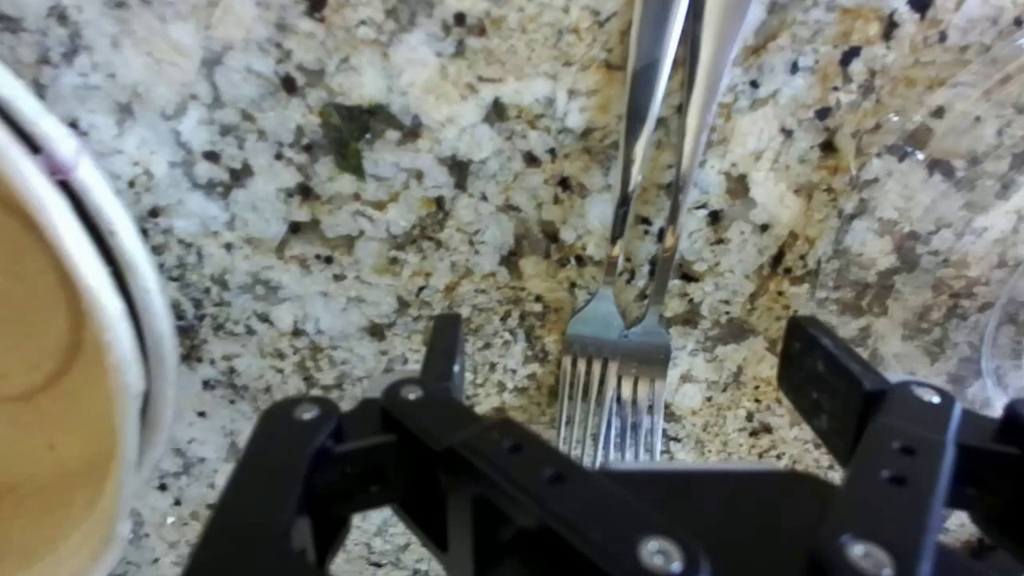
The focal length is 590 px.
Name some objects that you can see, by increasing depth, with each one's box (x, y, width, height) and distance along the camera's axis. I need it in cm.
- white paper cup: [0, 63, 178, 412]; 14.9 cm
- white paper cup: [0, 123, 146, 453]; 21.7 cm
- clear plastic container: [813, 37, 211, 377]; 23.5 cm
- silver metal fork: [557, 0, 132, 463]; 24.5 cm
- silver metal fork: [597, 0, 153, 461]; 25.8 cm

